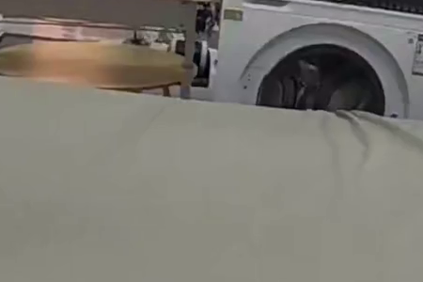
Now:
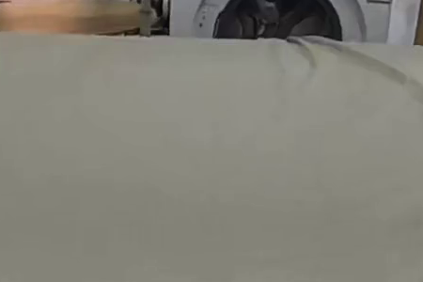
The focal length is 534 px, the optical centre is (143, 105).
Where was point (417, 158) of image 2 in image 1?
out of view
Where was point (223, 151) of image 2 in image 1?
[285, 242]
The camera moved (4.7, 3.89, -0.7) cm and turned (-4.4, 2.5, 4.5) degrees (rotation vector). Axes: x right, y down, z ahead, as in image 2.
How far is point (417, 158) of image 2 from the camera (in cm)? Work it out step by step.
In image 1: out of view, so can't triangulate
Estimated depth ~ 49.7 cm
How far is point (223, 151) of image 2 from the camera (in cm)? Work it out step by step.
In image 1: (285, 242)
Lens distortion: too large to triangulate
Estimated depth ~ 52.0 cm
